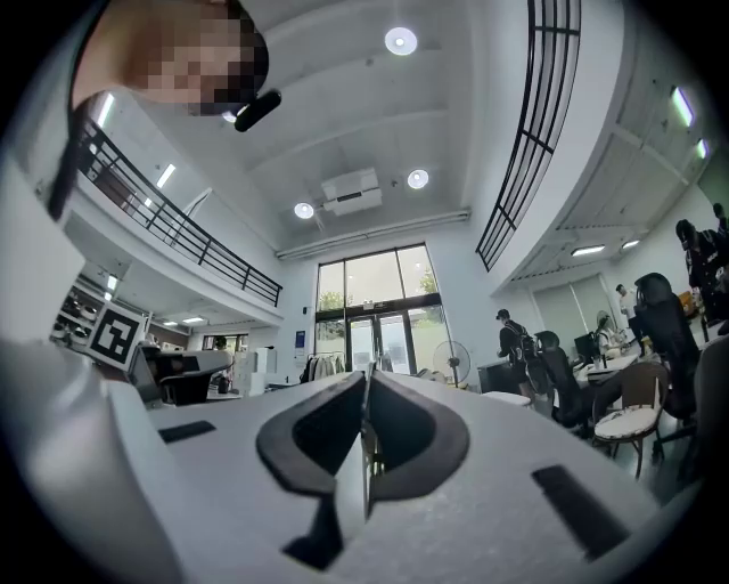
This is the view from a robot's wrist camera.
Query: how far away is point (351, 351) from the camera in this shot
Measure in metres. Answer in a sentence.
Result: Along the camera's viewing axis, point (351, 351) is 4.40 metres out.
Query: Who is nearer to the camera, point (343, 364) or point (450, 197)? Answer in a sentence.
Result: Measured from the camera, the closer of point (343, 364) and point (450, 197) is point (343, 364).
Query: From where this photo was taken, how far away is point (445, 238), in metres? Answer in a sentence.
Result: Point (445, 238) appears at a camera distance of 4.76 metres.
